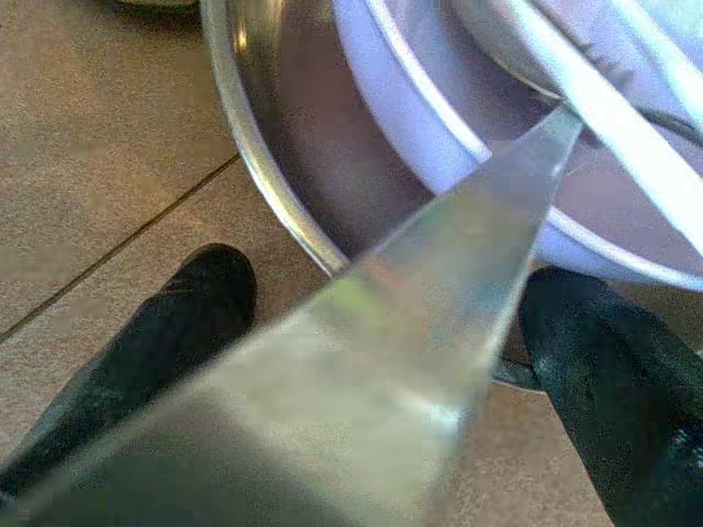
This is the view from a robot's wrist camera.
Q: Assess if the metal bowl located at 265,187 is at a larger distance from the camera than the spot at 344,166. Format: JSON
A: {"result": false}
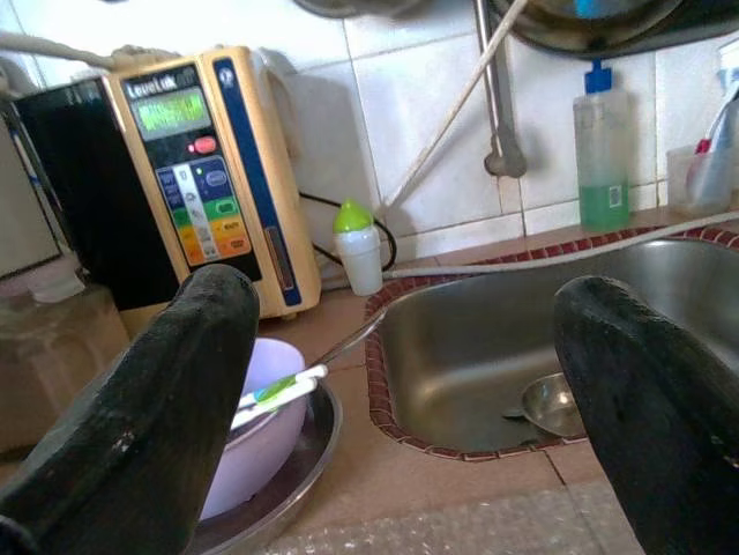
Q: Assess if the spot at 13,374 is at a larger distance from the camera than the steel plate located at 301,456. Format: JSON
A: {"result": true}
